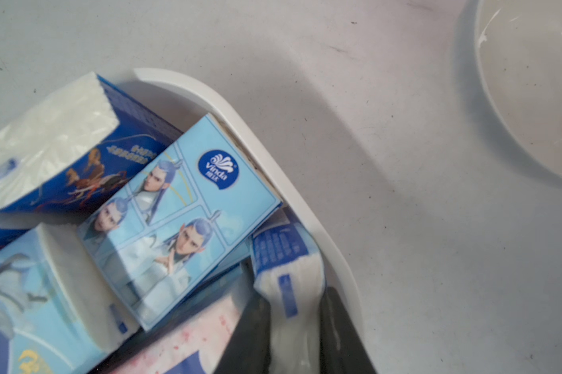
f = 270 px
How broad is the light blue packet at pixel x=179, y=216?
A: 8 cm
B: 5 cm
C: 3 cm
B
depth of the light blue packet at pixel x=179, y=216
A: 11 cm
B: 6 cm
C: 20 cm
A
